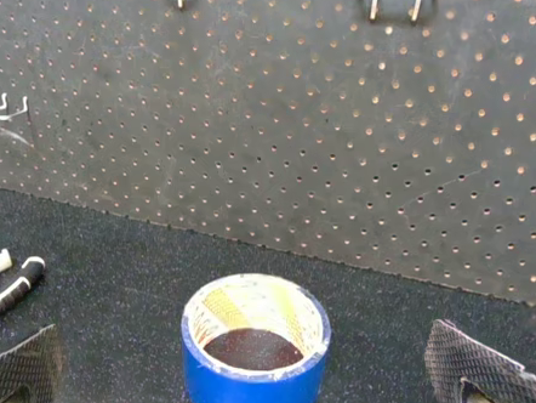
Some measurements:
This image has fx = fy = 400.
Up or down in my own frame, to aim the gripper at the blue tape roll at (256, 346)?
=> down
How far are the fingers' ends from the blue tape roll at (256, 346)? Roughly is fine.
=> 206 mm
